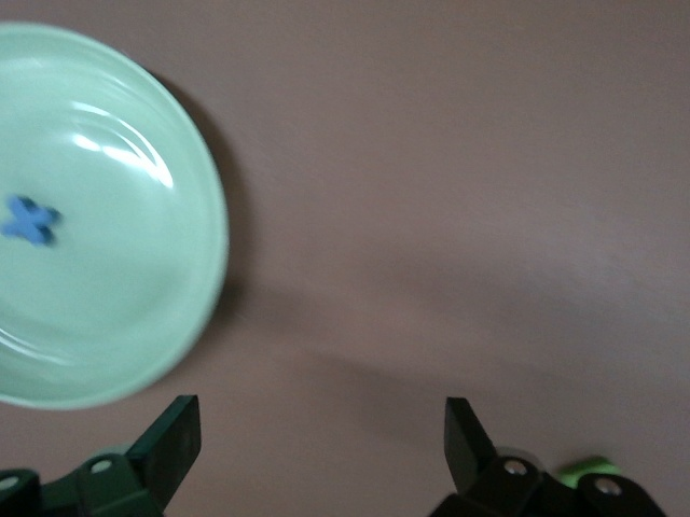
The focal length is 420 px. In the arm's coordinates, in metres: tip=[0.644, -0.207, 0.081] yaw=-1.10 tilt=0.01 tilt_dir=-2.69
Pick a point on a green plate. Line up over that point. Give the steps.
Green plate: pixel (130, 268)
Spot straight below the gripper: (331, 353)
Error right in the image ≈ -0.113 m
Error up in the image ≈ 0.053 m
Image right, in the arm's axes = (cos(yaw), sin(yaw)) = (cos(-1.10), sin(-1.10)) = (0.454, -0.891)
Image up, in the arm's axes = (-sin(yaw), cos(yaw)) = (0.891, 0.454)
Move = error right · image right + error up · image up = -0.113 · (0.454, -0.891) + 0.053 · (0.891, 0.454) = (-0.004, 0.125) m
New position = tip + move = (0.644, -0.207) + (-0.004, 0.125) = (0.640, -0.082) m
Distance to move = √((-0.004)² + 0.125²) = 0.125 m
Lined up already (within 0.02 m)? 0.125 ≥ 0.02, so no
